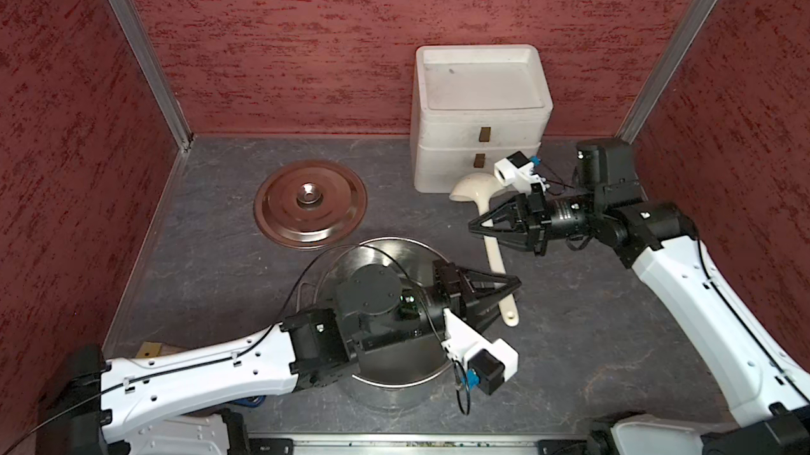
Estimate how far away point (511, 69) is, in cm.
104.2
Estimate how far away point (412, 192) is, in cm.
112.7
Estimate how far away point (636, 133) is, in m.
1.225
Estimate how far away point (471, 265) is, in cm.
100.0
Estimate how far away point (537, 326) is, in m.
0.912
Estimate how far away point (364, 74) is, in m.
1.114
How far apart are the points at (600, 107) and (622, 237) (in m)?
0.768
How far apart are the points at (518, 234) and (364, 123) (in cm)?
71.4
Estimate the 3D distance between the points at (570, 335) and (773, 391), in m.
0.507
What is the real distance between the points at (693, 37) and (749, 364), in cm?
82.8
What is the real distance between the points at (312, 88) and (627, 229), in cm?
82.0
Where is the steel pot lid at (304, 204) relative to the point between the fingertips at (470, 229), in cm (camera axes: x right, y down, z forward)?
-30.8, -1.2, 43.3
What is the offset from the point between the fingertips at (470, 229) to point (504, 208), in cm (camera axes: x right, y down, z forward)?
4.5, -3.0, -1.1
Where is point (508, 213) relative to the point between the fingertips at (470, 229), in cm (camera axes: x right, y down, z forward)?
5.5, -2.2, 0.9
